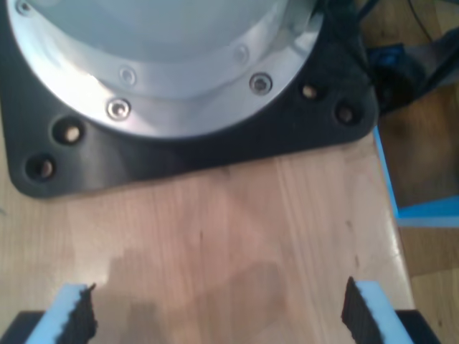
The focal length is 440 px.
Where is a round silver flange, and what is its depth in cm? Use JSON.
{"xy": [191, 97], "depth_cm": 12.9}
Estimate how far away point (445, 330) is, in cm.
93.7
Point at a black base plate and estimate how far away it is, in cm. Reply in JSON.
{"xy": [105, 159], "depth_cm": 17.0}
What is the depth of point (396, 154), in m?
0.968
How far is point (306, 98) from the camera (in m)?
0.160
